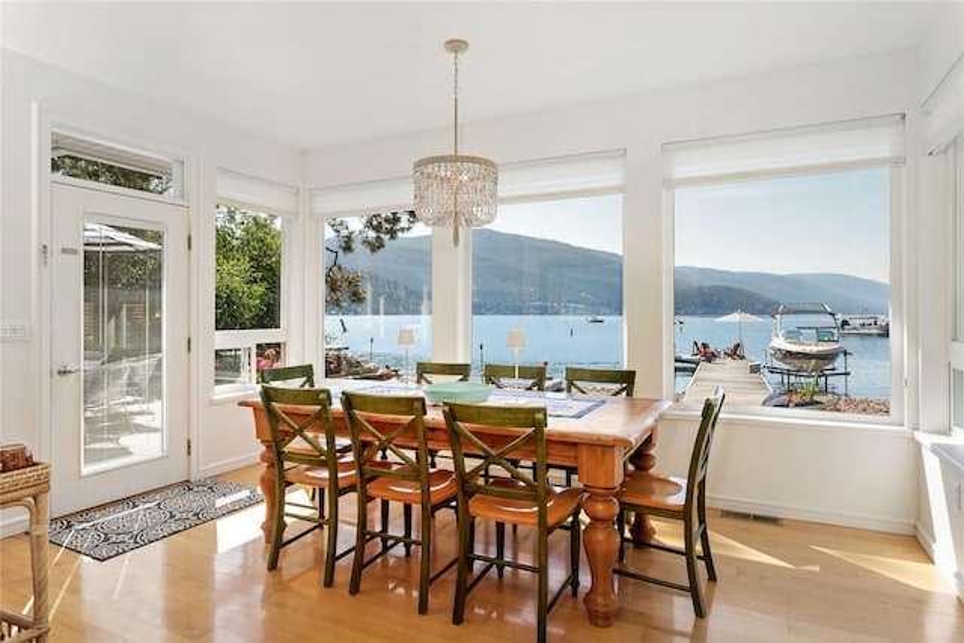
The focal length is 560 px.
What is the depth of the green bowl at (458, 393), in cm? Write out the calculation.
Opposite edges: (424, 394), (492, 390)
True size ≈ 37.0 cm
Size in the image = √((492 - 424)² + (394 - 390)²) = 68 px
Distance = focal length × true size / size in the image = 560 × 37.0 / 68 = 304.7 cm
